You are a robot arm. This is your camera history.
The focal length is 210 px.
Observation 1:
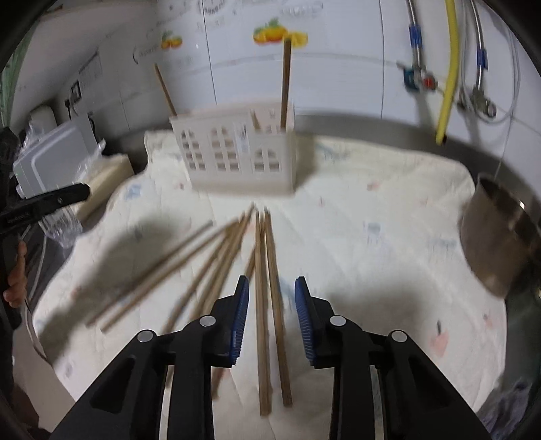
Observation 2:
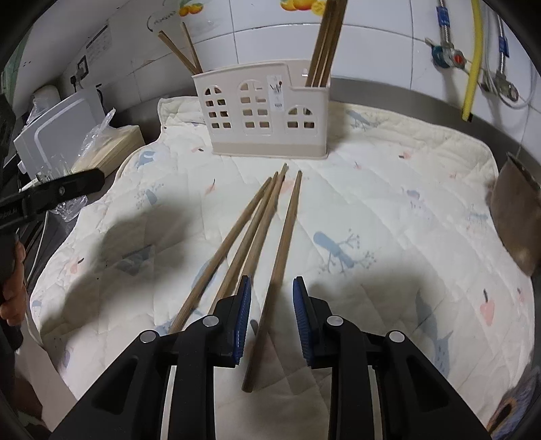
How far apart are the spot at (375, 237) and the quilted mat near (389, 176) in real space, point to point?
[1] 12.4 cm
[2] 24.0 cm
[1]
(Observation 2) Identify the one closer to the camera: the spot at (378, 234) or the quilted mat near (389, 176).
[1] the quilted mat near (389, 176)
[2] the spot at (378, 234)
[2]
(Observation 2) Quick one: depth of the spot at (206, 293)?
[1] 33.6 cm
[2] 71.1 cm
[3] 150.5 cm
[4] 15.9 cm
[4]
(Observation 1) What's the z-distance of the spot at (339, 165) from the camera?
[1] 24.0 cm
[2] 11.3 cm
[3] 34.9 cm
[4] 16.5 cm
[3]
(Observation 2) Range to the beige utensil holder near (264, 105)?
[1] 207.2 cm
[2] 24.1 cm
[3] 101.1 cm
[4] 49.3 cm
[2]
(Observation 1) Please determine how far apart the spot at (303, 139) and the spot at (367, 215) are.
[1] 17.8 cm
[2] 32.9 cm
[1]
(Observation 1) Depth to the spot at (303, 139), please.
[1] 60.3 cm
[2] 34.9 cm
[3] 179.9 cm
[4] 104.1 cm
[2]
